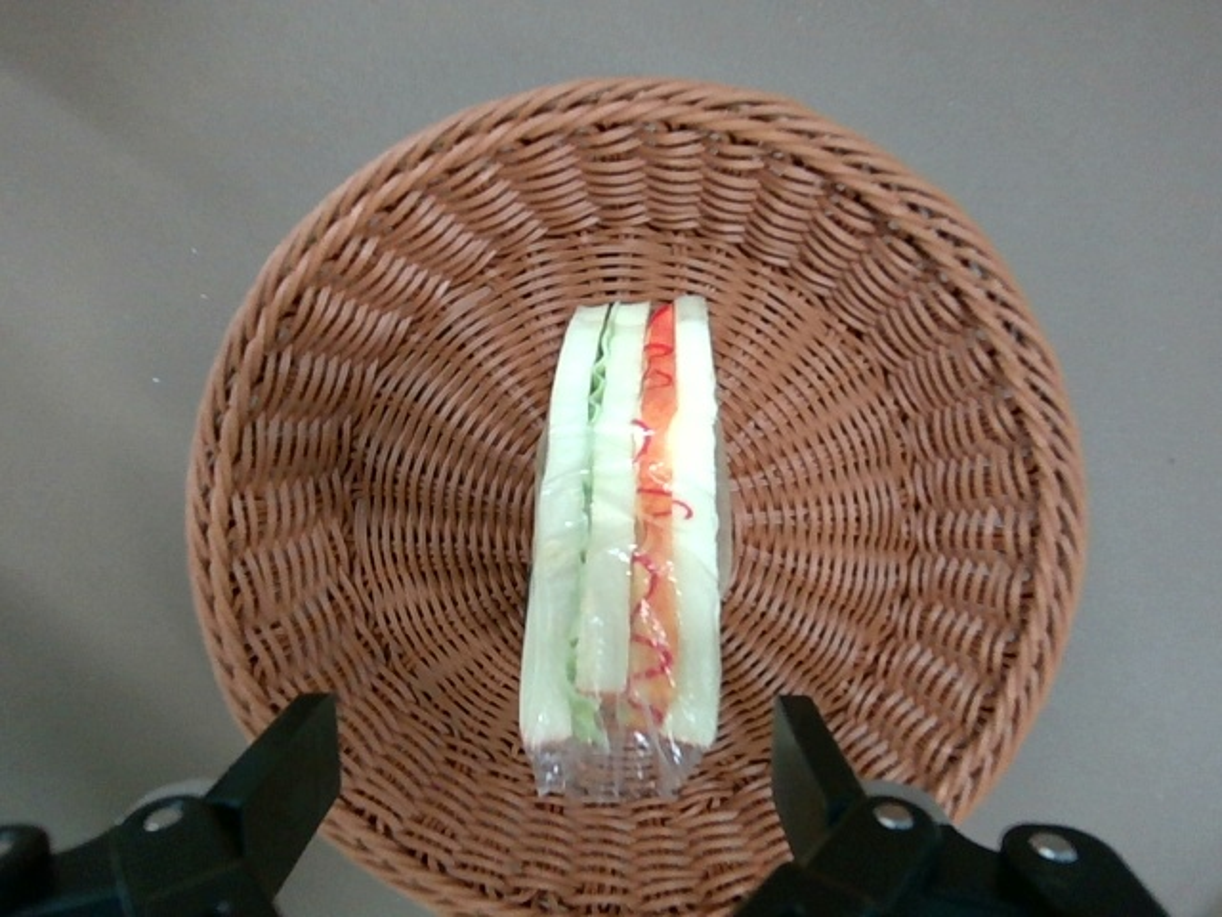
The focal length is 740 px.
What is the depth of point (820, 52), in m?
0.278
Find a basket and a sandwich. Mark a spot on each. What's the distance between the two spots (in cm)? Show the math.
Basket: pixel (344, 381), depth ≈ 26.7 cm
Sandwich: pixel (627, 535), depth ≈ 18.9 cm
Difference across the image ≈ 11.2 cm
Depth difference = 26.7 − 18.9 = 7.8 cm
Distance = √(difference across the image² + depth difference²) = √(11.2² + 7.8²) = 13.6 cm
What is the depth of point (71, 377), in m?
0.292
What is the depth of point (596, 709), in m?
0.172
